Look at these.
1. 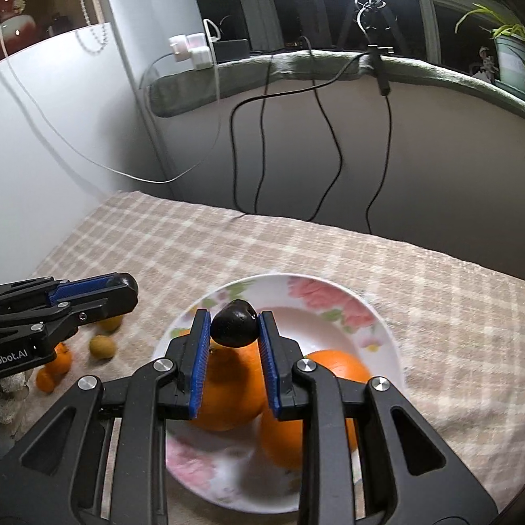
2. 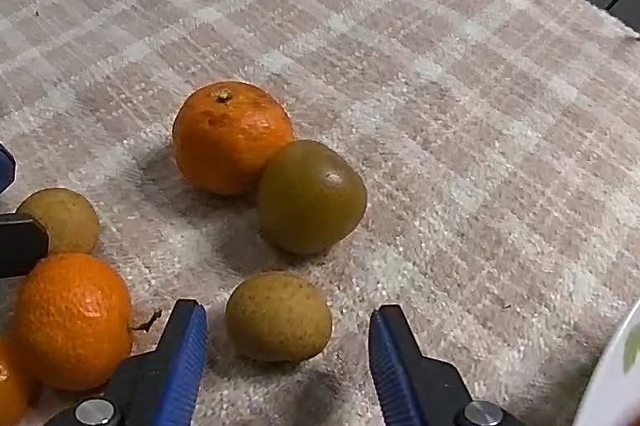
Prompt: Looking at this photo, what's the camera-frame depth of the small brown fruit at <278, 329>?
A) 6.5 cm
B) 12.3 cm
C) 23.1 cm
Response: B) 12.3 cm

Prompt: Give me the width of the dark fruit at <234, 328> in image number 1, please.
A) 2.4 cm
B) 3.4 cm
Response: A) 2.4 cm

